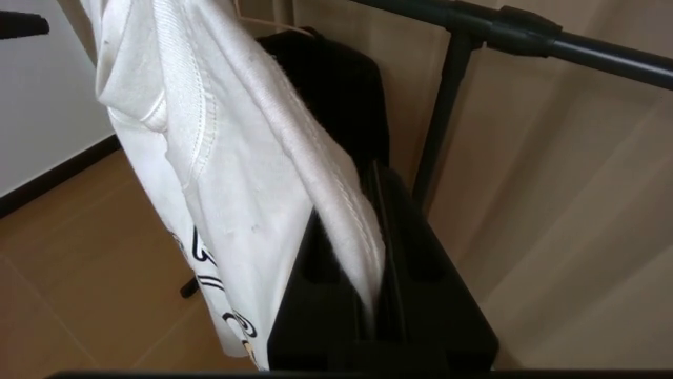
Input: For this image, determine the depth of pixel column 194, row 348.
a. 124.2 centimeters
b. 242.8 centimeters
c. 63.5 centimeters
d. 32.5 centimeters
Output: a
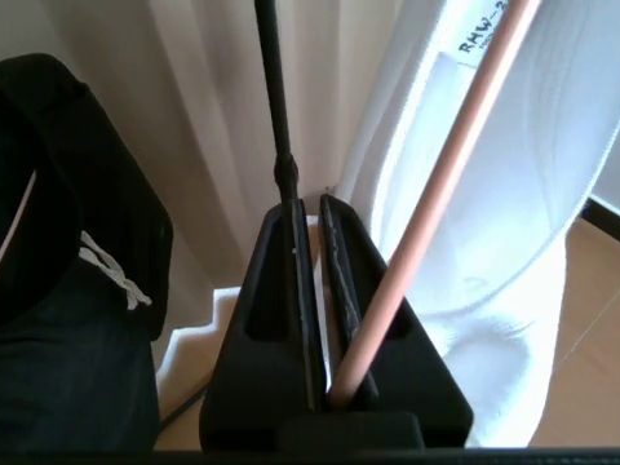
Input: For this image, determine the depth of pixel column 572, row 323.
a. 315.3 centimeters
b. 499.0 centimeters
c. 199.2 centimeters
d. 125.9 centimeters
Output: d
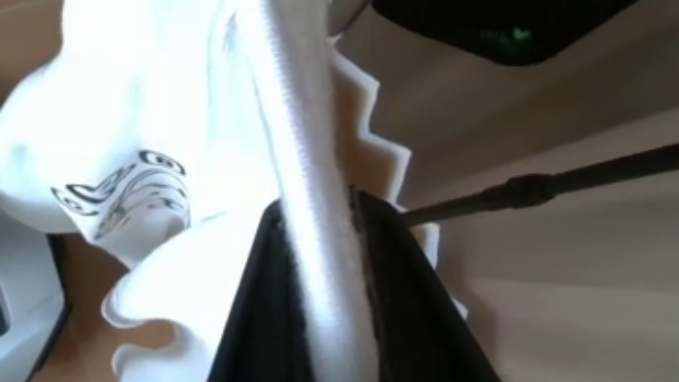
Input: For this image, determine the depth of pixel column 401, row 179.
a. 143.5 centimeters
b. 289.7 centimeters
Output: a
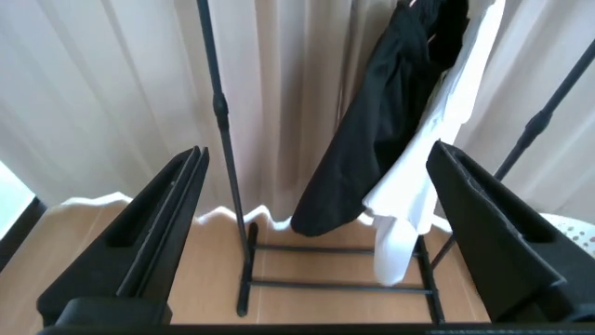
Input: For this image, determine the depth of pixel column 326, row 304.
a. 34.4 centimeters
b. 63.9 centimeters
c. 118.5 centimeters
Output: c
